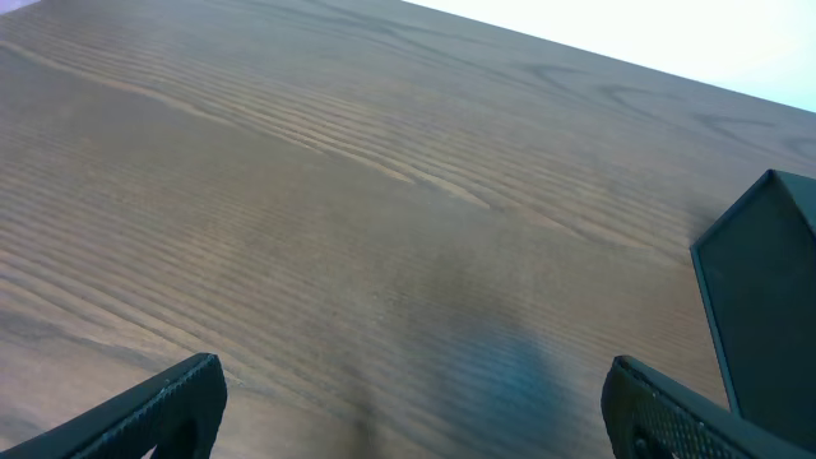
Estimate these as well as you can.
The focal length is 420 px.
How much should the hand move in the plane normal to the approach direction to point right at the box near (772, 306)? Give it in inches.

You'd move 7.8 inches to the right and 2.5 inches down.

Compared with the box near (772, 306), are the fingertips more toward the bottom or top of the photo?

The fingertips are closer to the bottom edge than the box near (772, 306).

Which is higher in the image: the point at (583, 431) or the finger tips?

In the image, the finger tips appear higher than the point at (583, 431).

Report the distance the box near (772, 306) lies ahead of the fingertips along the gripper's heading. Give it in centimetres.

11.3 centimetres in the pointing direction.

